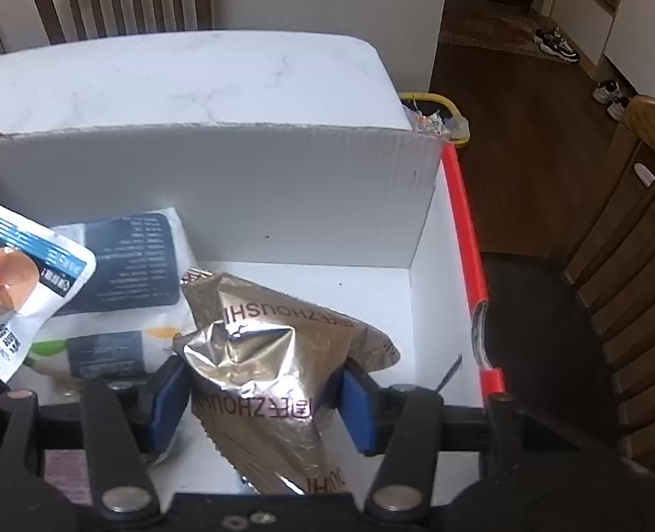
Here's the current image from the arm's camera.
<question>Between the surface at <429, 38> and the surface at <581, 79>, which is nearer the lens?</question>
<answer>the surface at <429, 38></answer>
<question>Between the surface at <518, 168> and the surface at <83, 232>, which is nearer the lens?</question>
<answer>the surface at <83, 232></answer>
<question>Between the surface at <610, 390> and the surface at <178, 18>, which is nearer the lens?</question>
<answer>the surface at <610, 390></answer>
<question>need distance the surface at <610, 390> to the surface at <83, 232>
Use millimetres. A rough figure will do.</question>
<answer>733 mm</answer>
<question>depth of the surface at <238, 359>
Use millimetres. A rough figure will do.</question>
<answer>131 mm</answer>
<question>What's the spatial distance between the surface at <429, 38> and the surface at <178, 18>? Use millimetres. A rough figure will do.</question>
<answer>693 mm</answer>
